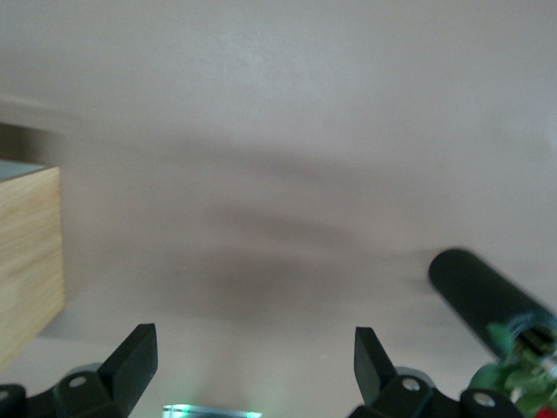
> What is the depth separation between the cabinet located at x=30, y=260 and pixel x=527, y=278, the farther of the two?
A: 0.13 m
B: 0.09 m
C: 0.04 m
D: 0.06 m
A
> Distance of pixel x=27, y=17 from the lens?
A: 0.46 m
B: 0.98 m
C: 2.07 m
A
> Camera distance of pixel x=208, y=225?
A: 0.56 m
B: 1.09 m
A
> How far apart are pixel x=208, y=225 and the cabinet located at x=30, y=260 in real space, point to point?
A: 0.46 m
B: 0.81 m
C: 0.15 m
D: 0.26 m
D
> How far is pixel x=305, y=342 from me, looking through this camera?
A: 0.35 m
B: 0.19 m
C: 0.64 m
C
> depth from camera for pixel x=364, y=346
A: 0.13 m
B: 0.08 m
A
